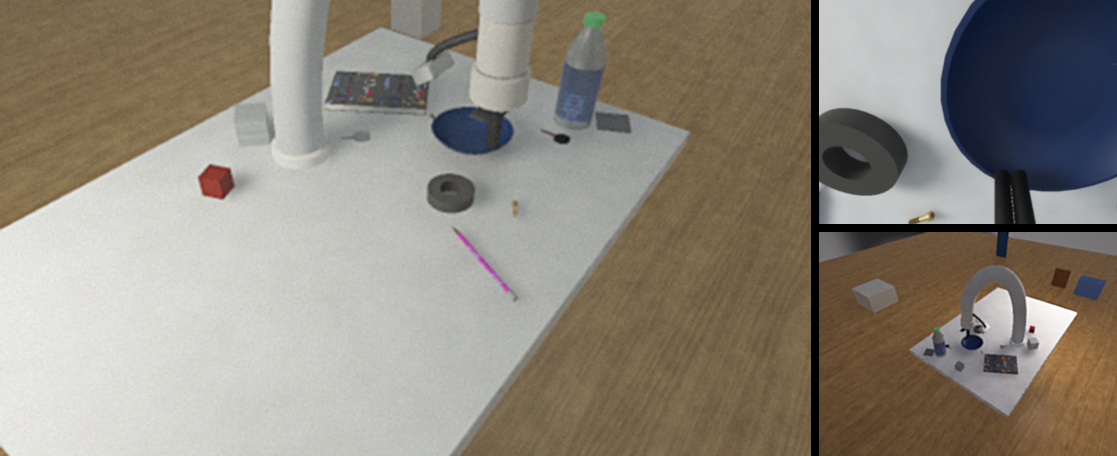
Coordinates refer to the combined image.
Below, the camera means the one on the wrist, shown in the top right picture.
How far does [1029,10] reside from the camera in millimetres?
93

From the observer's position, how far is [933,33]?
11.5 centimetres

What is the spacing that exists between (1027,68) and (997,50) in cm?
2.1

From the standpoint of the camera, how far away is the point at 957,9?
0.353 feet

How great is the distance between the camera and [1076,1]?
0.090m

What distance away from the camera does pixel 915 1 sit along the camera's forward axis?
0.109 metres

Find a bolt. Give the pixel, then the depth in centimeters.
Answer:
(922, 218), 19.3 centimeters

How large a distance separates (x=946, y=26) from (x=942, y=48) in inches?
0.45

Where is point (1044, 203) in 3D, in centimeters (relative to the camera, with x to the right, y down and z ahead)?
(7.4, 8.8, 17.3)

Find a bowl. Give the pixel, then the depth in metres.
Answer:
[1080,64], 0.107 metres

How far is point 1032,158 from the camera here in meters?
0.134

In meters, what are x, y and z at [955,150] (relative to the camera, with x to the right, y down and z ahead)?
(-0.009, 0.030, 0.154)

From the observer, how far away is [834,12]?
0.385ft

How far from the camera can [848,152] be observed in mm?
167
